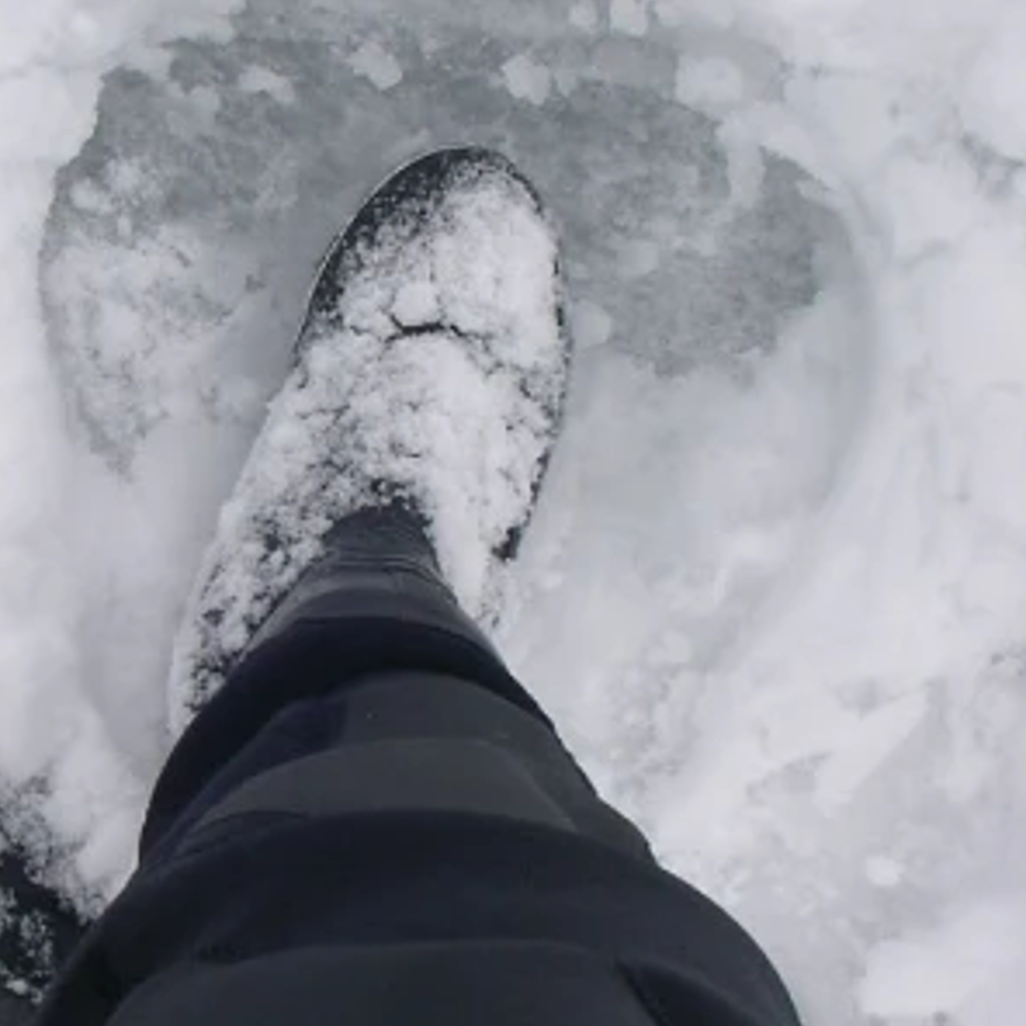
- Who is nearer to the camera, the black pants at (337, 954) or the black boot at (400, 414)?
= black pants
- Do you know how wide the black boot at (400, 414) is in centimetres? Round it. Just the number.
= 12
